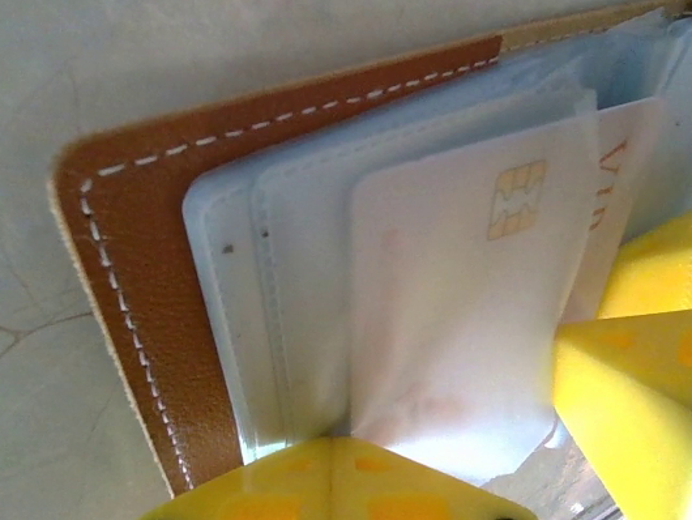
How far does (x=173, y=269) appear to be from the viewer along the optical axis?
0.061 m

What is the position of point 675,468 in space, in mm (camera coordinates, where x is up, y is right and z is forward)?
(-28, 44, 68)

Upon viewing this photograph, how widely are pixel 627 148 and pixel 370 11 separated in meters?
0.048

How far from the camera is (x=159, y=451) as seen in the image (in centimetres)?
7.4

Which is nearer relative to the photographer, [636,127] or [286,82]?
[286,82]

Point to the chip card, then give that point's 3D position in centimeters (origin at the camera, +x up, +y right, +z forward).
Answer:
[465,295], at (-0.6, 1.9, 8.2)

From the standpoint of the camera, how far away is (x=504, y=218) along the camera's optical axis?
7.7 cm

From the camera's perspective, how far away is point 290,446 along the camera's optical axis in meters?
0.083

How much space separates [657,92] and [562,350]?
0.158 ft

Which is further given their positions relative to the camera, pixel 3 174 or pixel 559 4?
pixel 559 4

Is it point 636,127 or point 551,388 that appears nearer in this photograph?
point 636,127

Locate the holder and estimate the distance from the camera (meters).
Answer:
(132, 308), 0.061 meters

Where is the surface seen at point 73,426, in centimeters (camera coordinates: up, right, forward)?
(-2.3, -3.8, 6.9)

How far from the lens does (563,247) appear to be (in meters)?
0.088

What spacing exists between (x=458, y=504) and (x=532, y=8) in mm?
71

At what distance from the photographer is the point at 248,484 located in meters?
0.071

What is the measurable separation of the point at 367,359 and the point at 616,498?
0.156ft

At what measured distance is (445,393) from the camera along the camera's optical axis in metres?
0.092

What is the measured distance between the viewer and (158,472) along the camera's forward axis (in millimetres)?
80
